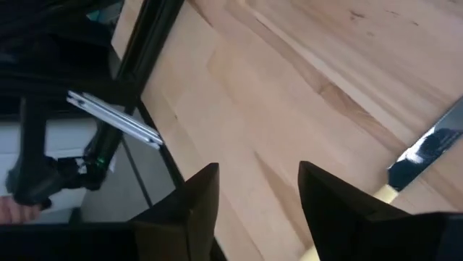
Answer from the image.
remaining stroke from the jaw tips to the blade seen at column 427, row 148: 4.7 centimetres.
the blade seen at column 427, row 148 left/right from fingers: Right 11.8 centimetres.
